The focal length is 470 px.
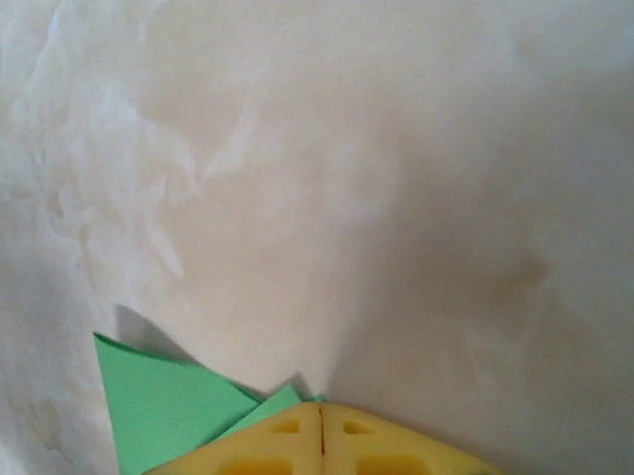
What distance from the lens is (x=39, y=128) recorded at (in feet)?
0.538

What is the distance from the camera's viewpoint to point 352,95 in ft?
0.257

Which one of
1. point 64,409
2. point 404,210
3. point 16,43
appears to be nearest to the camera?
point 404,210

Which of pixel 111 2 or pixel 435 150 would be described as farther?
pixel 111 2

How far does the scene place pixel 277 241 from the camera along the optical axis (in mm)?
95

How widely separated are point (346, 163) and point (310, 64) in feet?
0.062

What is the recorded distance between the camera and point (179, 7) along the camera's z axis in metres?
0.104

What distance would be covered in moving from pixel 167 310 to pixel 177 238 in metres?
0.022

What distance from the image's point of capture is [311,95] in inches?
3.30

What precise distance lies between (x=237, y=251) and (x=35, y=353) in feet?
0.504

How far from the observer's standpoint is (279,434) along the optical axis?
2.99 inches

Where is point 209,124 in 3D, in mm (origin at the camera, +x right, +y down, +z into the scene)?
(-23, -25, 103)

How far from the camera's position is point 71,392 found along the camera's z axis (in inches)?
7.23

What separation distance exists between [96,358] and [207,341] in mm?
69

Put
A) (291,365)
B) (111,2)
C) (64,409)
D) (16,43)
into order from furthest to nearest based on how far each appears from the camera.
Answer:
(64,409), (16,43), (111,2), (291,365)

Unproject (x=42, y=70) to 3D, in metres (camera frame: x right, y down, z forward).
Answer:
(-0.090, -0.055, 0.155)

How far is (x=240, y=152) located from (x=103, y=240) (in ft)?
0.231

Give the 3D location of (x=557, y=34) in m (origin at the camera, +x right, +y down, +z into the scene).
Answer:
(0.029, -0.025, 0.058)

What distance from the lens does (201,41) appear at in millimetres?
101

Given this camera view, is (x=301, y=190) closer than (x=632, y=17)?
No

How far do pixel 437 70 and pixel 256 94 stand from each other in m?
0.038

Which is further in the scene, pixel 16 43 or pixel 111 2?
pixel 16 43

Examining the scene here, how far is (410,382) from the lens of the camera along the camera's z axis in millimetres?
79
